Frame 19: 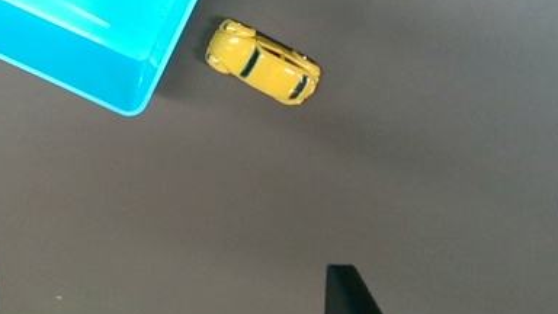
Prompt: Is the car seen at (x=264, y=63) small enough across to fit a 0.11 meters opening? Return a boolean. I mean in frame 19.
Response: True

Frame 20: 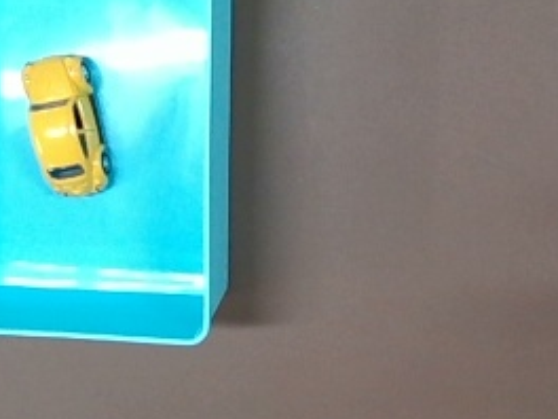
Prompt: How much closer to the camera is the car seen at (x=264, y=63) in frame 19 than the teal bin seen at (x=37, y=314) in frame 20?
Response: 0.10 meters.

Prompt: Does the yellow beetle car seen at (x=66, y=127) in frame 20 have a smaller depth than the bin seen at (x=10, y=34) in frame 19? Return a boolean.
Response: False

